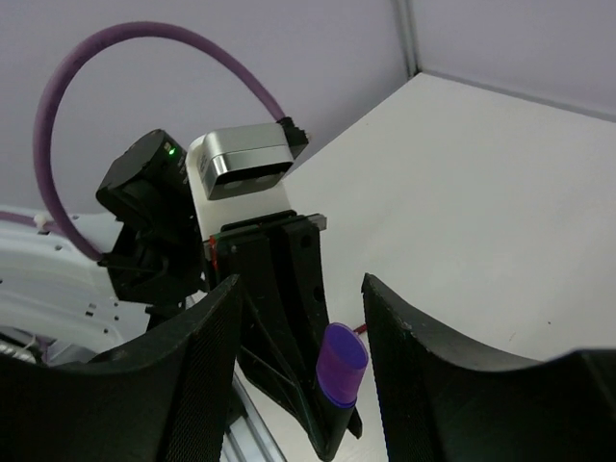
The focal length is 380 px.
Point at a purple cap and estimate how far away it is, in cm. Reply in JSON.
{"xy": [343, 356], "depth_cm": 16.9}
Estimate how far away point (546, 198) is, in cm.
55.4
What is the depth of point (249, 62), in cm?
70.2
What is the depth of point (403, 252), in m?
0.58
